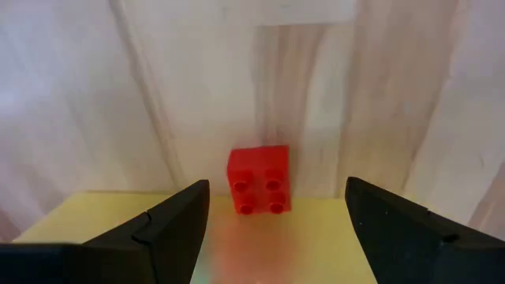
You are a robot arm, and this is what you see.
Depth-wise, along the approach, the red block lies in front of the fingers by 0.7 in.
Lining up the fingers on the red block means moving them 0.3 in to the left and 0.1 in up.
